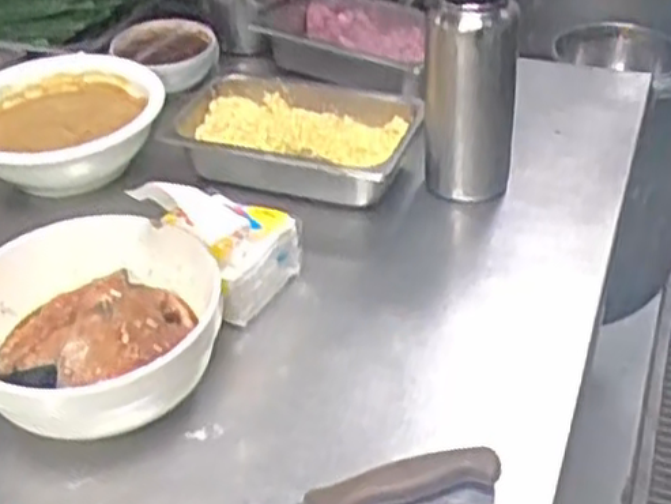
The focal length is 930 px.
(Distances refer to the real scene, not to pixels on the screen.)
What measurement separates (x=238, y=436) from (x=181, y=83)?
0.52 m

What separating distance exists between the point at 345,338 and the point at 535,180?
302 mm

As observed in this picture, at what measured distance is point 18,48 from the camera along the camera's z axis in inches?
44.34

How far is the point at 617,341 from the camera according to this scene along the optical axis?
5.697 feet

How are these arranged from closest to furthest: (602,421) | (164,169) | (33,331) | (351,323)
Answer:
(33,331) → (351,323) → (164,169) → (602,421)

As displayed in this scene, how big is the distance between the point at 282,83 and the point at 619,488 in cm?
99.6

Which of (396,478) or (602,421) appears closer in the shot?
(396,478)

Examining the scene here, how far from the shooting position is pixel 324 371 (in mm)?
778

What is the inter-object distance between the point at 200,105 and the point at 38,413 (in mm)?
451

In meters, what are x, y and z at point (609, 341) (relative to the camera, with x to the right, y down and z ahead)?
(0.510, 0.166, 1.735)

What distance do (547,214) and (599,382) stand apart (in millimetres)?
884

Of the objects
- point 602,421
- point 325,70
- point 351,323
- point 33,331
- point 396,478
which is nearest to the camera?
point 396,478

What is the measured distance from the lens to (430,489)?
0.66 meters

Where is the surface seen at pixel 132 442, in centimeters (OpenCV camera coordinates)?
(-15.6, 14.6, 71.8)

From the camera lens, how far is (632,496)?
160.5 centimetres

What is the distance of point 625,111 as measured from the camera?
42.49 inches

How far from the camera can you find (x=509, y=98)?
93.2 cm

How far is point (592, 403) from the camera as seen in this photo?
5.691 feet

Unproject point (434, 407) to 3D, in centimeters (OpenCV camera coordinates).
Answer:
(7.9, 12.5, 74.5)

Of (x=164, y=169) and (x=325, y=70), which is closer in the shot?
(x=164, y=169)

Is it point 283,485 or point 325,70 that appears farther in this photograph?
point 325,70

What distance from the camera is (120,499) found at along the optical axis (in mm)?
671

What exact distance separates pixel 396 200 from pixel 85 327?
367 mm
